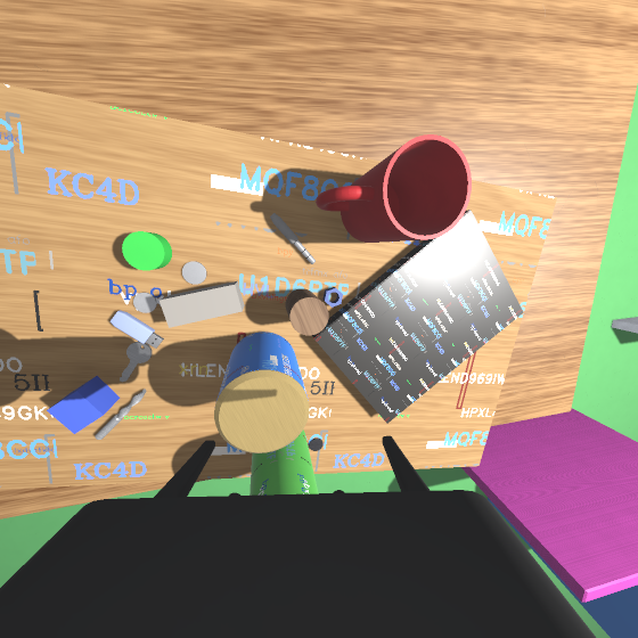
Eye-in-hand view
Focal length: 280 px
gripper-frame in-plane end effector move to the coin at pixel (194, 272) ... 4 inches to the left, then 4 inches up.
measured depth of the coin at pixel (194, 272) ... 11 inches.
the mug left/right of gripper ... Right.
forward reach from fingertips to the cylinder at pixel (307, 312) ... 4 inches.
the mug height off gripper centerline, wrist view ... 7 inches up.
